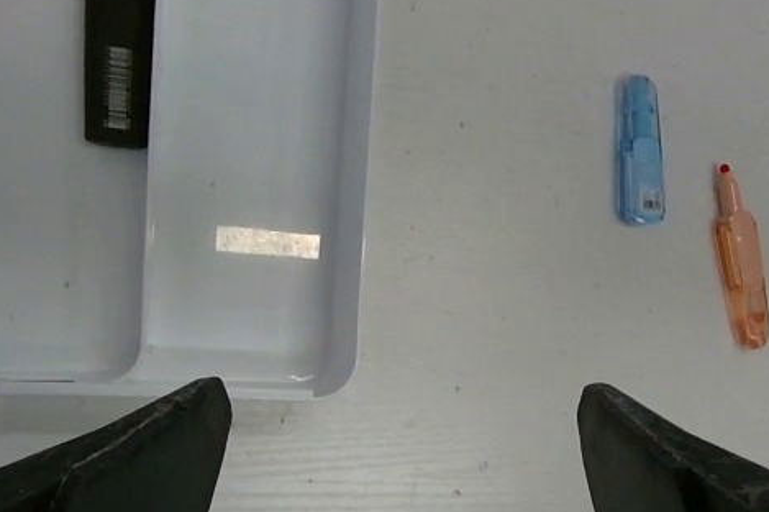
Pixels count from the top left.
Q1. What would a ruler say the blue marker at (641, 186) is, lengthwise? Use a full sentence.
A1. The estimate for the length of the blue marker at (641, 186) is 8.5 centimetres.

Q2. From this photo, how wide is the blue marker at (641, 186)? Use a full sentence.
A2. The span of the blue marker at (641, 186) from edge to edge is 2.5 centimetres.

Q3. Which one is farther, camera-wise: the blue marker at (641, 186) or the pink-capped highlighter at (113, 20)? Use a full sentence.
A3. Of the blue marker at (641, 186) and the pink-capped highlighter at (113, 20), the more remote from the camera is the blue marker.

